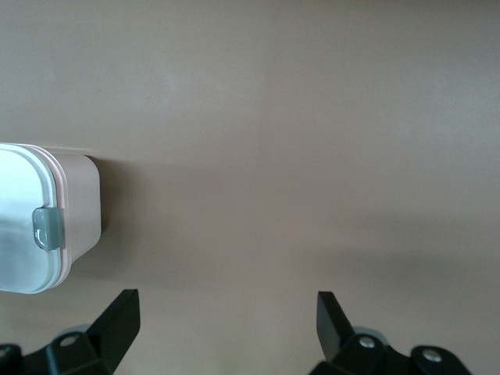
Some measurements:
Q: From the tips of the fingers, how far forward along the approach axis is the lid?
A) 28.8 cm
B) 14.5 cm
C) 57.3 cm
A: A
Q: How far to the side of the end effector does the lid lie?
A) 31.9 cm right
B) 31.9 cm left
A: B
